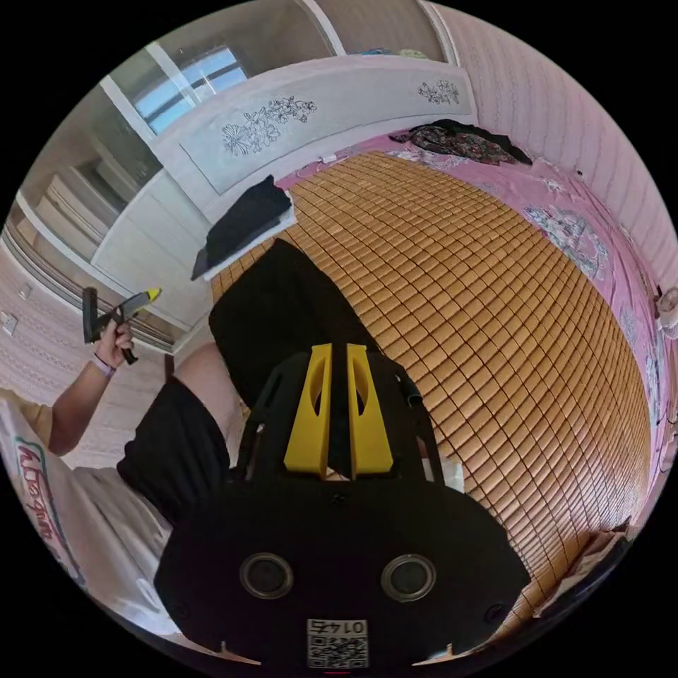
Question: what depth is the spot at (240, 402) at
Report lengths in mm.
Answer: 308

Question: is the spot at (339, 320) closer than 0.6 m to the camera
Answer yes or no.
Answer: yes

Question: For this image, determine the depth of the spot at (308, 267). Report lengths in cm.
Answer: 35.1

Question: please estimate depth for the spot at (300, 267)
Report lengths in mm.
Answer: 356

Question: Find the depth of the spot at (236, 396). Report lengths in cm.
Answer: 30.8

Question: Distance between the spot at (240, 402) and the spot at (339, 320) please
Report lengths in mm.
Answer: 217

